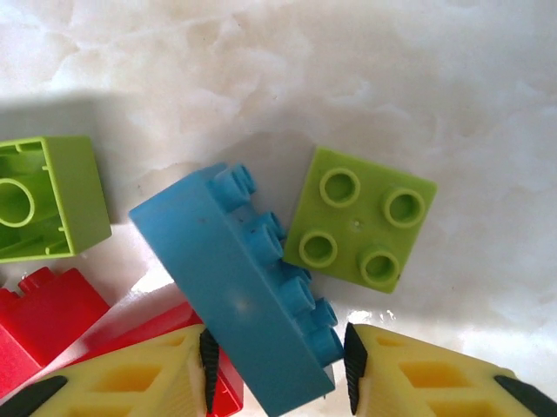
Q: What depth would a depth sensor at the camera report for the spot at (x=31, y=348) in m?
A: It's roughly 0.089 m from the lens.
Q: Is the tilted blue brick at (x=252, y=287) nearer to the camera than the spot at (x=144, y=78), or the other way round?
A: The tilted blue brick at (x=252, y=287) is closer.
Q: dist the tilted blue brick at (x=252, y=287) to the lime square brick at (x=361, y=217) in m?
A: It comes to 0.031 m.
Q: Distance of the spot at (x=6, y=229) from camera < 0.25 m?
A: yes
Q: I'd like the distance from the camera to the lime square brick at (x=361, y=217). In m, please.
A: Roughly 0.084 m from the viewpoint.
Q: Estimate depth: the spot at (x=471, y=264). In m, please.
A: It's 0.107 m away.
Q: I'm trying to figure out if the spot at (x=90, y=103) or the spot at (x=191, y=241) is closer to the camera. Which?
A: The spot at (x=191, y=241) sits closer.
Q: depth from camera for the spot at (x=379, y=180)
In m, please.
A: Somewhere near 0.083 m.
